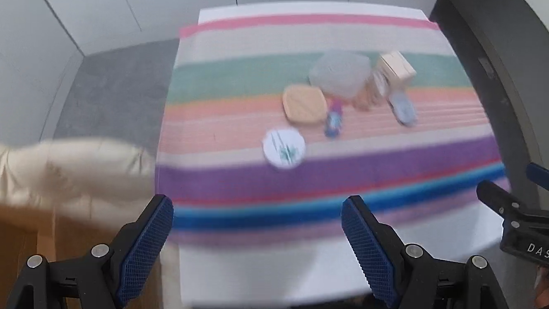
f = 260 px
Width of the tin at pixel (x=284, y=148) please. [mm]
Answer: roughly 57 millimeters
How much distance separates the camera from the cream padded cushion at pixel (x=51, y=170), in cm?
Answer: I'd say 28.7 centimeters.
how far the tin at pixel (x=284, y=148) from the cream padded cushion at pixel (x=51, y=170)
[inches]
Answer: Estimated: 13.7 inches.
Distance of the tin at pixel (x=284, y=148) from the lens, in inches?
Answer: Maybe 13.0 inches.
